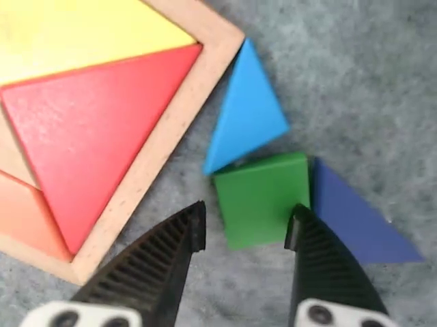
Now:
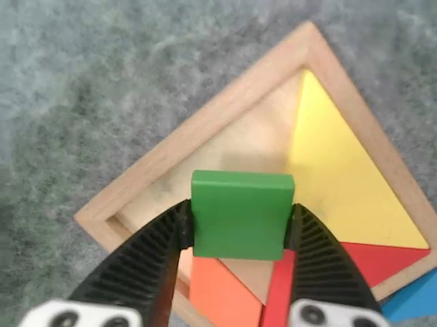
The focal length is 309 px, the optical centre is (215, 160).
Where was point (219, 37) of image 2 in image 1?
out of view
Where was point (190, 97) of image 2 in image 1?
out of view
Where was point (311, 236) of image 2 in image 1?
on the gripper
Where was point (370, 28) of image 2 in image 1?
out of view
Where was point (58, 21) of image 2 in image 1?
out of view
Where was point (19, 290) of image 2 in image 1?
out of view
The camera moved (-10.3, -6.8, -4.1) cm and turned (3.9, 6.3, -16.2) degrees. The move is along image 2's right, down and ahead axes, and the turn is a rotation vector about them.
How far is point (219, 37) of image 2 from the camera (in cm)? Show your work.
Same point in image 1: out of view, so can't triangulate
Estimated depth ~ 12.3 cm
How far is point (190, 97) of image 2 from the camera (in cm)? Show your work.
Same point in image 1: out of view, so can't triangulate
Estimated depth ~ 13.0 cm
